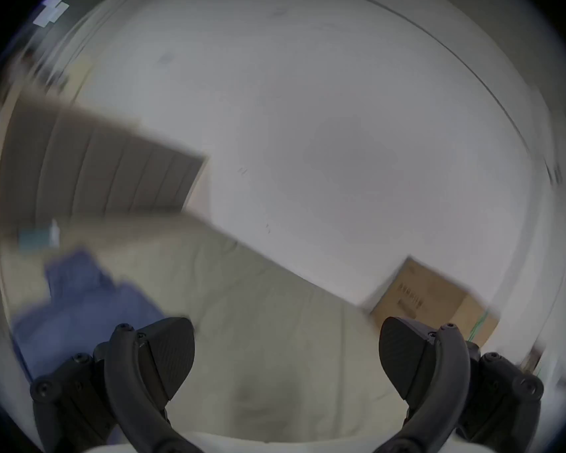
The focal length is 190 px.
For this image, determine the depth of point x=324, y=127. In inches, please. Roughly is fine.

42

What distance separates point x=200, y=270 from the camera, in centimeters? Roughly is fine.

65

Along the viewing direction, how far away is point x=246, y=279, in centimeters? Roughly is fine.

79

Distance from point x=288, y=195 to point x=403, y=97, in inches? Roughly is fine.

44

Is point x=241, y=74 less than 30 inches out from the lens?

nope

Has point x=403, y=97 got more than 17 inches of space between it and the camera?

yep

